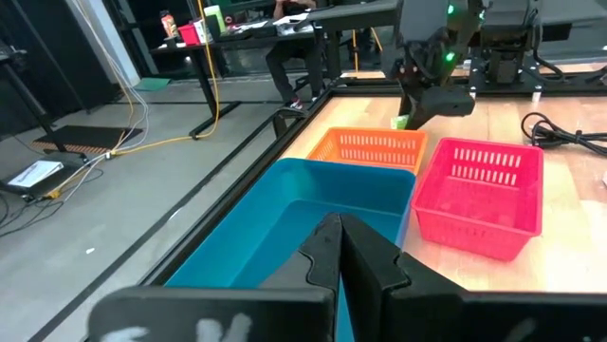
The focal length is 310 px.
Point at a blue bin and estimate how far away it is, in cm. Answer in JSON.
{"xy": [304, 189], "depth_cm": 43.6}
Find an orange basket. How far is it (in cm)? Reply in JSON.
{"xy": [382, 147], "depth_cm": 48.1}
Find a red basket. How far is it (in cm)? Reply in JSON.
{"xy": [477, 199], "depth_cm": 38.9}
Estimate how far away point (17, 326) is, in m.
1.433
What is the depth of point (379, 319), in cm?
6.5
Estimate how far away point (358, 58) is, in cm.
300.0
